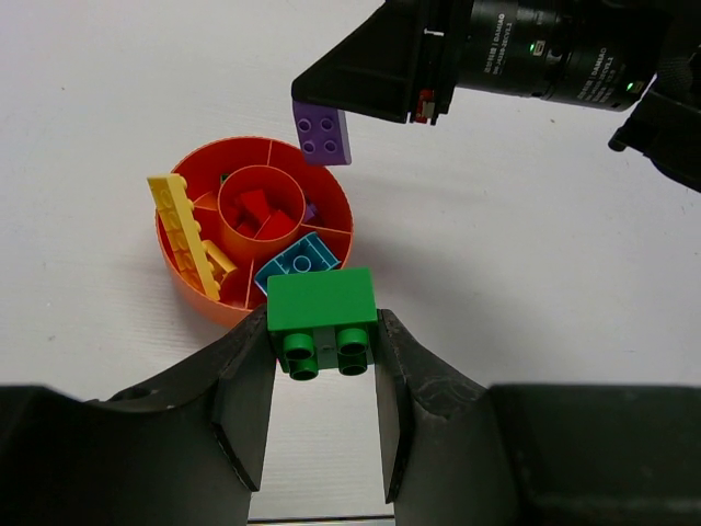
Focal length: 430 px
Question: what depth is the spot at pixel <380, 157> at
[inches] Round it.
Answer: approx. 20 in

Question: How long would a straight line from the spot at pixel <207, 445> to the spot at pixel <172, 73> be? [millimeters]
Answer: approx. 485 mm

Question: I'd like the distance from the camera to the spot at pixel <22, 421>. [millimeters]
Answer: approx. 37 mm

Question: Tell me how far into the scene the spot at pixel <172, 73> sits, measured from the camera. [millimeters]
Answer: approx. 463 mm

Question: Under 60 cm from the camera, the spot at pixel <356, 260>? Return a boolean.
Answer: true

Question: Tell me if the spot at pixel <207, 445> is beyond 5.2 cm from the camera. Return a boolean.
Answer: true

